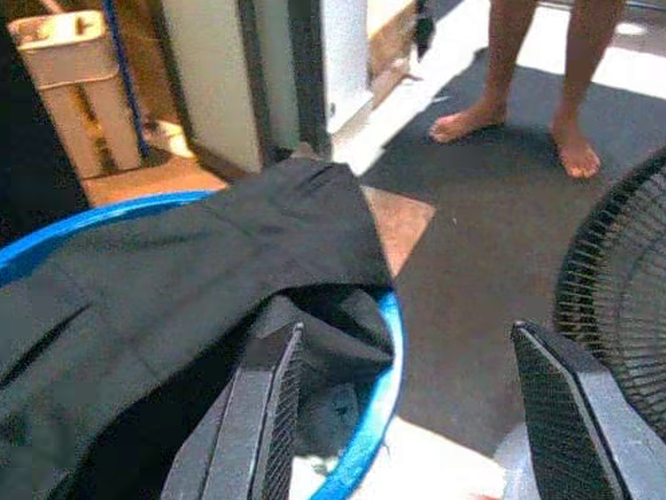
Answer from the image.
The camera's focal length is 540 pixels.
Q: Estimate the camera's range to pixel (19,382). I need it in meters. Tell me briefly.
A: 0.248 metres from the camera.
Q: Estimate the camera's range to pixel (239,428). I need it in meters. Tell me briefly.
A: 0.078 metres from the camera.
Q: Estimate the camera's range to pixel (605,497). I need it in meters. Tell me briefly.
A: 0.069 metres from the camera.
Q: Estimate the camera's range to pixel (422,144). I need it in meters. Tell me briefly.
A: 1.294 metres from the camera.
